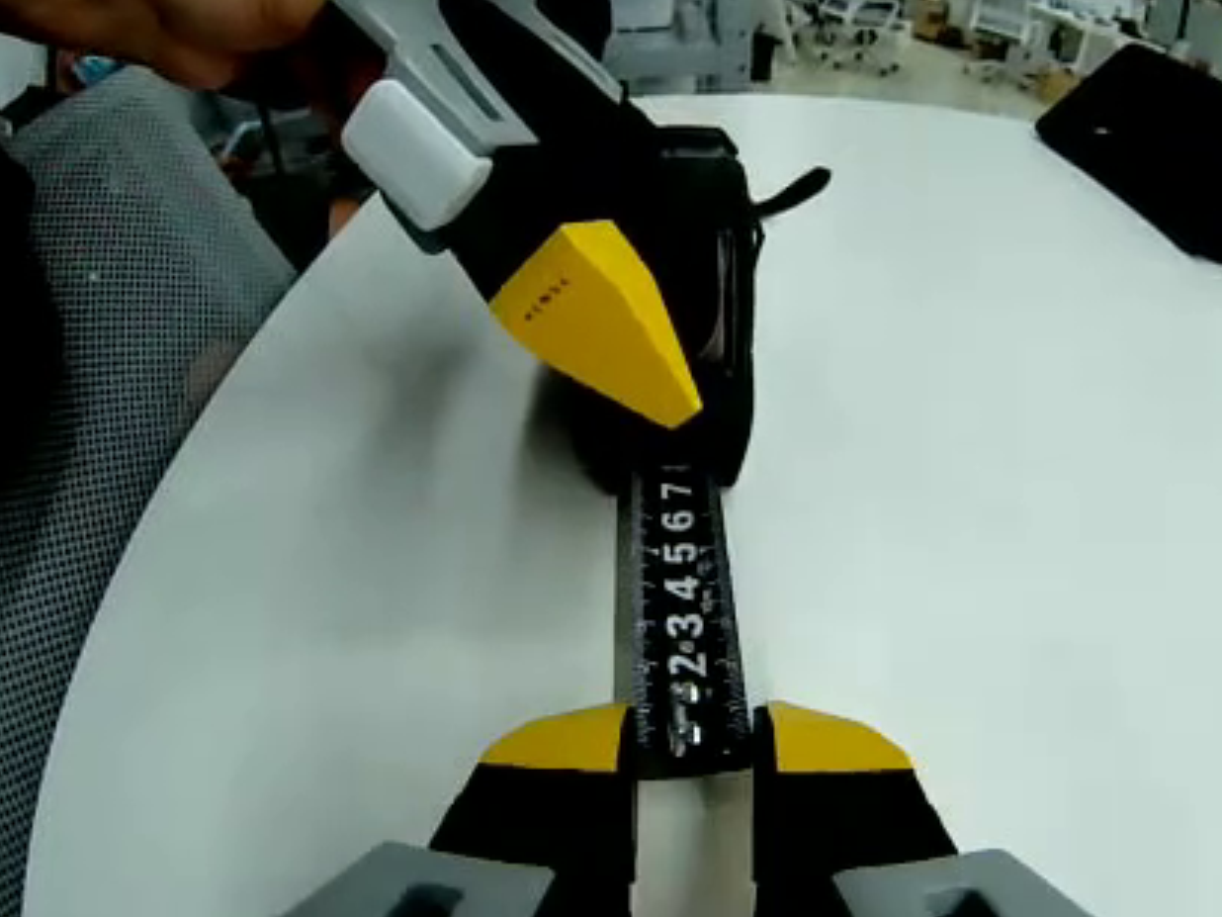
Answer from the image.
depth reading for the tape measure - 4.6 inches.
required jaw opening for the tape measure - 0.8 inches.
